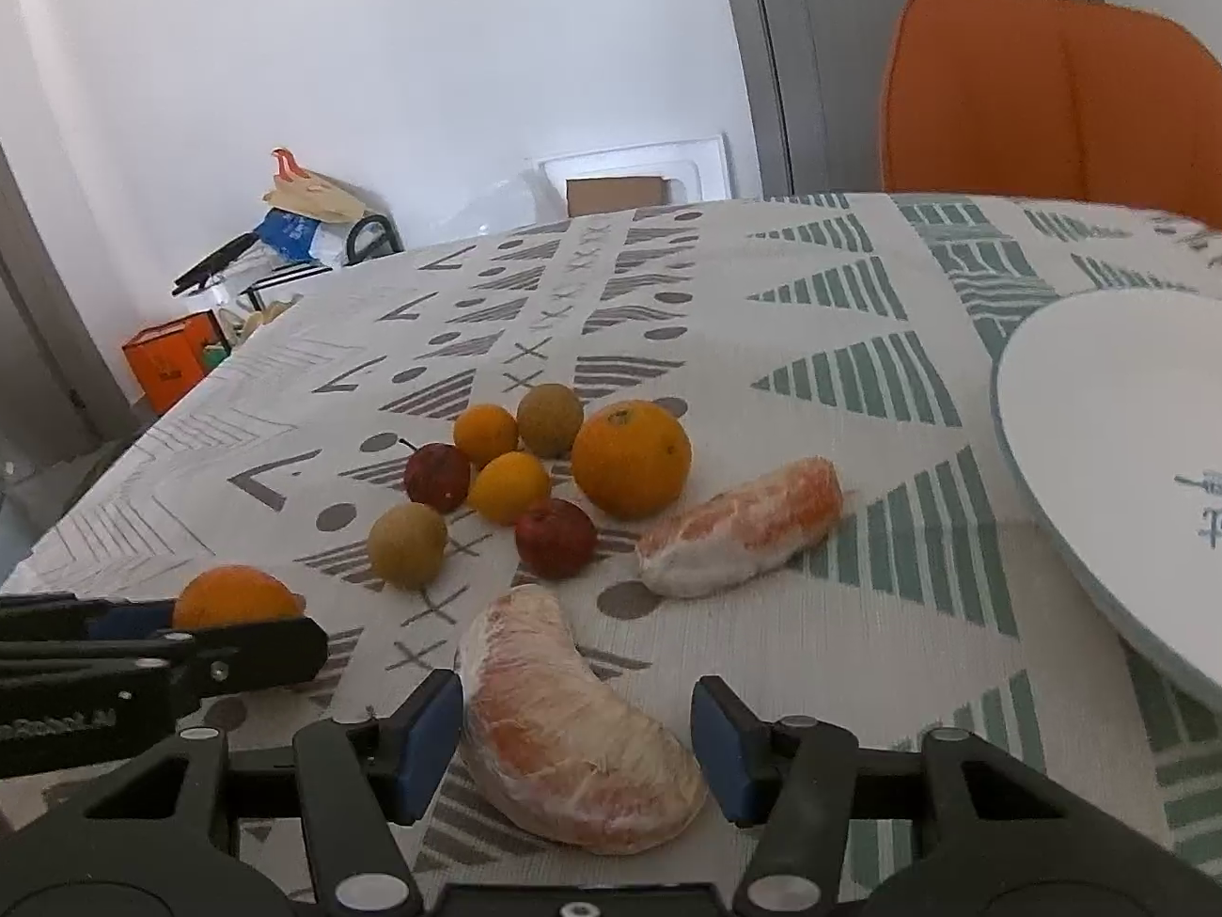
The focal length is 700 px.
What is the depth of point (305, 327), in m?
0.461
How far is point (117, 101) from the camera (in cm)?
163.1
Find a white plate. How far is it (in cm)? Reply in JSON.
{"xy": [1151, 417], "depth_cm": 18.7}
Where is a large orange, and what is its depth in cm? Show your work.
Pixel: (630, 455)
Edge pixels: (590, 416), (674, 501)
Span in the image = √((674 - 590)² + (501 - 416)²) = 120 px
Physical span ≈ 3.8 cm
Depth = focal length × physical span / span in the image = 700 × 3.8 / 120 = 22.2 cm
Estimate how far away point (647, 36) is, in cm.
131.3
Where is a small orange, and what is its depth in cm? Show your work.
Pixel: (514, 481)
Edge pixels: (478, 511), (539, 462)
Span in the image = √((539 - 478)² + (511 - 462)²) = 78 px
Physical span ≈ 2.6 cm
Depth = focal length × physical span / span in the image = 700 × 2.6 / 78 = 23.3 cm
